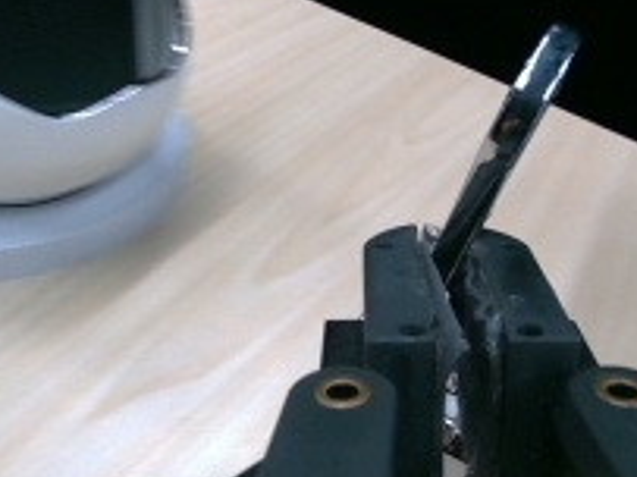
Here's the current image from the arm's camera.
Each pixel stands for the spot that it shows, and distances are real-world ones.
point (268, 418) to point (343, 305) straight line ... 0.063 metres.
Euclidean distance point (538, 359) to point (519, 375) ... 0.003 metres.
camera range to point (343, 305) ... 0.279 metres.
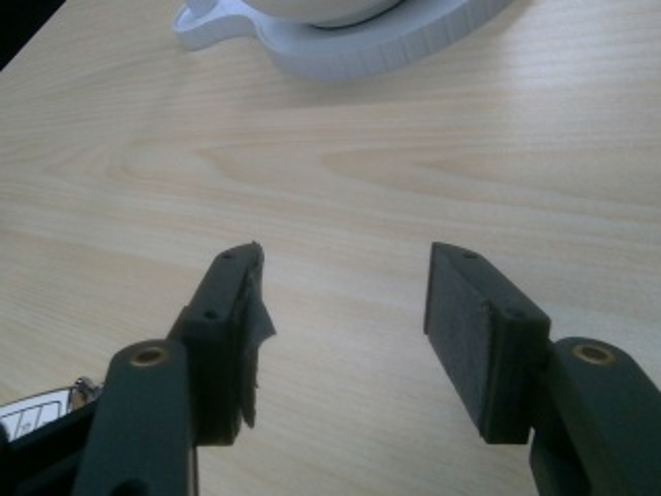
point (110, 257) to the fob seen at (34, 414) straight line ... 0.087 metres.
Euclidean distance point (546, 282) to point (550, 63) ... 0.097 metres.
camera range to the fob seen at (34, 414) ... 0.170 metres.
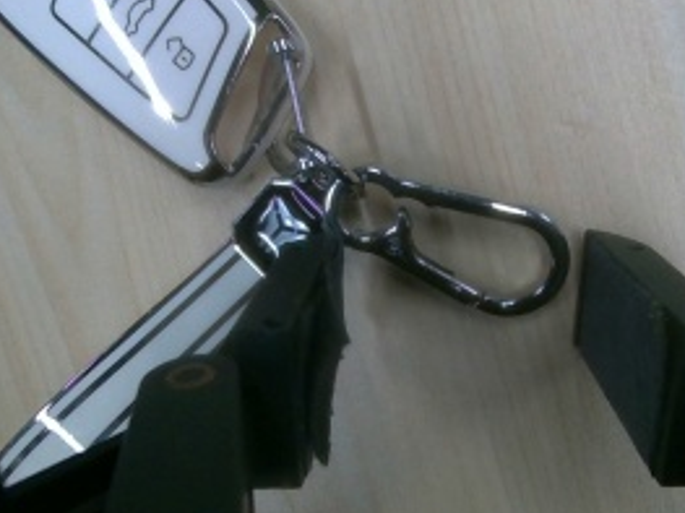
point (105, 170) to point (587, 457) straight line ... 0.117 metres.
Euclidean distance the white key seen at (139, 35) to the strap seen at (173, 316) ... 0.053 metres.
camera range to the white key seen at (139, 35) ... 0.105 metres.
